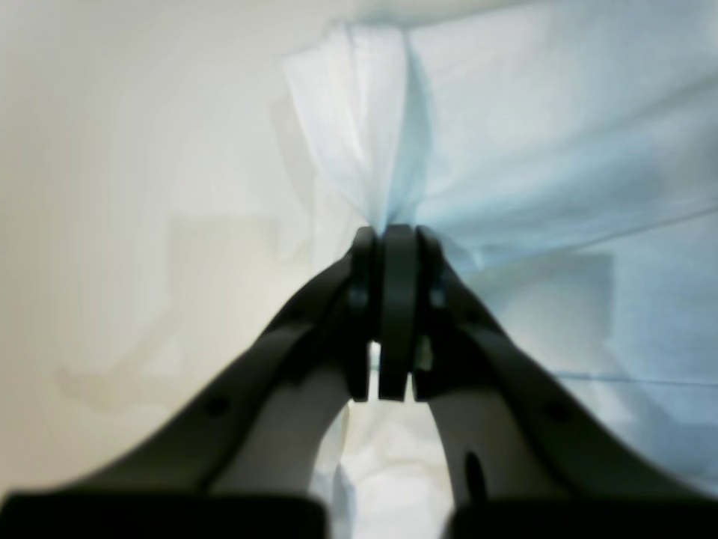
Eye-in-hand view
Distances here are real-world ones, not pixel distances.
Prompt: What's the spatial distance between the point at column 252, row 151 and the point at column 170, row 332?
Response: Roughly 0.084 meters.

Prompt: Please tell me the depth of the point at column 642, row 92 as seen from the camera.
Response: Roughly 0.131 meters.

Prompt: Where along the depth axis is the point at column 711, row 187, counting from the camera?
Response: Roughly 0.133 meters.

